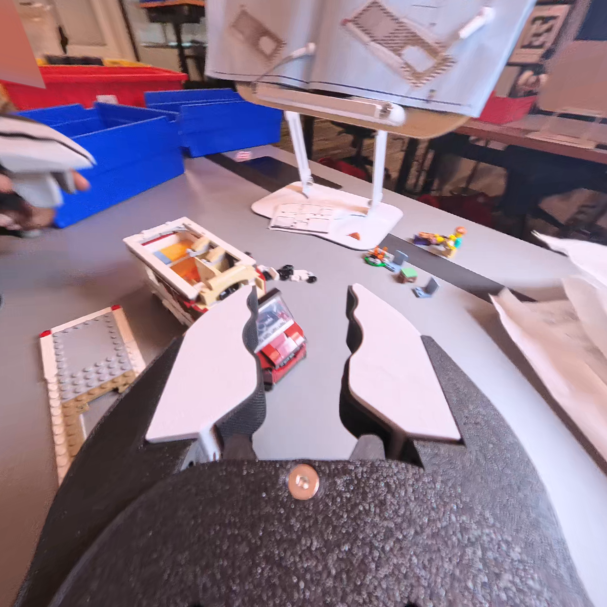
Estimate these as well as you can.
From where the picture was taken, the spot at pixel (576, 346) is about 24 cm away.
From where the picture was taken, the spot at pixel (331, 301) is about 28 cm away.
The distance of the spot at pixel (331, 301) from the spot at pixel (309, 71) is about 27 cm.
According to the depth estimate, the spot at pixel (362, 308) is 11 cm from the camera.
